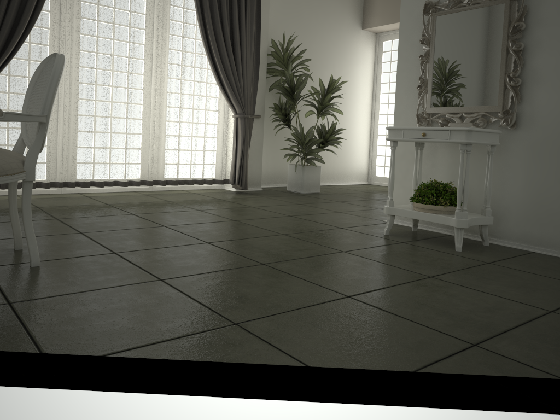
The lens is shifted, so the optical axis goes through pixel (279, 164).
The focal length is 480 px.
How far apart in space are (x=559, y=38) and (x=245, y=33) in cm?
346

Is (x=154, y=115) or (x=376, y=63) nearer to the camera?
(x=154, y=115)

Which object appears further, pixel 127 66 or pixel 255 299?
pixel 127 66

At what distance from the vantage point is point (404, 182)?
4078 mm

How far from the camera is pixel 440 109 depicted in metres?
3.74

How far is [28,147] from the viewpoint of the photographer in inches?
98.9

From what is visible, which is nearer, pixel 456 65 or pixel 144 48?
pixel 456 65

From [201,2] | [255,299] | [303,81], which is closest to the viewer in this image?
[255,299]

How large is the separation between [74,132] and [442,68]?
11.3 ft

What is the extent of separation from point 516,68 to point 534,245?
122 centimetres

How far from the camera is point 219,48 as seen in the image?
18.1 ft

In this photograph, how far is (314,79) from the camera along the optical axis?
23.6 ft

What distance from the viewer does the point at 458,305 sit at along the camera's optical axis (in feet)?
6.73

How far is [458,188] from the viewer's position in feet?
10.3

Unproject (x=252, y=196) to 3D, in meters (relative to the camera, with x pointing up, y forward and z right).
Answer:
(-0.37, 5.63, -0.32)

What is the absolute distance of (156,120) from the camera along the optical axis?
17.5 ft

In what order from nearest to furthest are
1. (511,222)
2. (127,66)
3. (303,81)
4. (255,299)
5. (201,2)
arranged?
(255,299), (511,222), (127,66), (201,2), (303,81)

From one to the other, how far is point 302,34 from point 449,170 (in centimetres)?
389

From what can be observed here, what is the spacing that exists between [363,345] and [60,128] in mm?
4051

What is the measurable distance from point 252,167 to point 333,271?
12.5ft

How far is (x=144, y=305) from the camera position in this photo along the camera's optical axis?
6.14 feet

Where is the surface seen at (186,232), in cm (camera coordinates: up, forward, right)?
(-47, 332, -64)

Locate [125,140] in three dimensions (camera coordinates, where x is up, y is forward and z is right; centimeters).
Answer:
(25, 505, -161)
